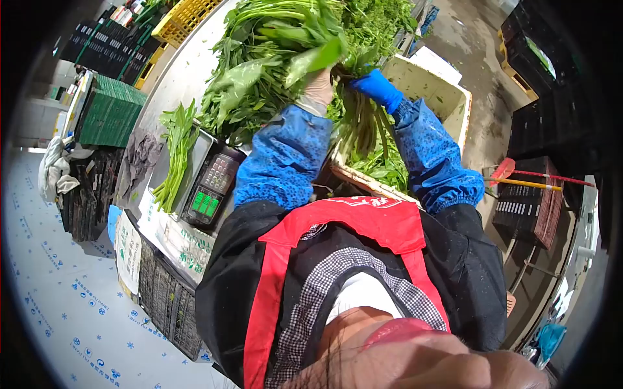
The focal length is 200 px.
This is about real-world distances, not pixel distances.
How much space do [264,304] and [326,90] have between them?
31.9 cm

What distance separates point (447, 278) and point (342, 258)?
122 mm

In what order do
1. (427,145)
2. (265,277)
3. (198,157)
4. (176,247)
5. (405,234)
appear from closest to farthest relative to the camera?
1. (265,277)
2. (405,234)
3. (427,145)
4. (198,157)
5. (176,247)

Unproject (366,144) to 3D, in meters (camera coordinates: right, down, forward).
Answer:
(0.131, -0.140, 0.448)

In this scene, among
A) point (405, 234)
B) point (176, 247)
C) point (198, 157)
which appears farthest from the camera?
point (176, 247)

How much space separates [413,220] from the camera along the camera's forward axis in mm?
237

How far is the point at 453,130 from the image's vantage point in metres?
0.642

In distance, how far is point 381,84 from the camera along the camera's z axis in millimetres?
293

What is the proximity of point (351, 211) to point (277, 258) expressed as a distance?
0.130m

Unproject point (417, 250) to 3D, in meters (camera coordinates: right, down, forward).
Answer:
(0.121, 0.054, 0.200)

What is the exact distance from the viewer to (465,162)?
118.2 cm

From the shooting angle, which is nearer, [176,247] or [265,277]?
[265,277]

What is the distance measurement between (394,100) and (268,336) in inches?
14.76

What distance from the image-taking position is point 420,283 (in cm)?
17.5

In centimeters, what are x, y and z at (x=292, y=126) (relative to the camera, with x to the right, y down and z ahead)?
(-2.8, -11.7, 28.8)

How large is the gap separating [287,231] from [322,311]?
0.129m

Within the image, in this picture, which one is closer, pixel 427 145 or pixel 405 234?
pixel 405 234

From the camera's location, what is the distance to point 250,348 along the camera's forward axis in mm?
137

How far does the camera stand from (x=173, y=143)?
1.763 ft

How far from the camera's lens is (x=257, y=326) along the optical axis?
14.9 centimetres

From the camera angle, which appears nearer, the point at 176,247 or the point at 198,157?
the point at 198,157

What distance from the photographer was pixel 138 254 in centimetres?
74.4

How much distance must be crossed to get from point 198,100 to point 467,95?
1179 mm
